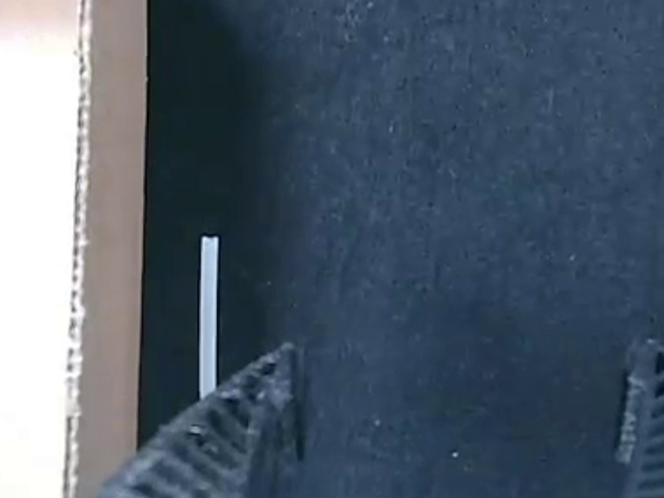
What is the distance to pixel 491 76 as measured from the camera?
0.186 metres

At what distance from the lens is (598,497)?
0.560ft

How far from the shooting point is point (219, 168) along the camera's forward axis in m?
0.182

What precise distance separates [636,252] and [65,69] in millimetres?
137

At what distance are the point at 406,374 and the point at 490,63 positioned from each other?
7.6cm

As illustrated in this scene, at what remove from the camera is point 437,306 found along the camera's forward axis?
177 millimetres

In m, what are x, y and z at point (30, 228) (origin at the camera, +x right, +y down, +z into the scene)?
(-0.066, -0.004, 0.178)

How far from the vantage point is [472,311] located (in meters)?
0.177

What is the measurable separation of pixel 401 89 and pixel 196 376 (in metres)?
0.080

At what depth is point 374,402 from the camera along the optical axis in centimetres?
17.3

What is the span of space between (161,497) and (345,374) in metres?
0.081

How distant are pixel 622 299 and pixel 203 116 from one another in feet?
0.344

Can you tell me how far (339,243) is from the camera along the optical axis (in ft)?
0.588

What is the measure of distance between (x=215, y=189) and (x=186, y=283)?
22 millimetres

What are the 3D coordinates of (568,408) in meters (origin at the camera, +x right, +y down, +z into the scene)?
(0.053, 0.036, 0.174)

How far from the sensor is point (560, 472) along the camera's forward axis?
171 mm

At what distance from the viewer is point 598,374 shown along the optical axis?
0.575ft

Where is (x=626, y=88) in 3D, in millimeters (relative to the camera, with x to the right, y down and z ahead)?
(70, -38, 186)
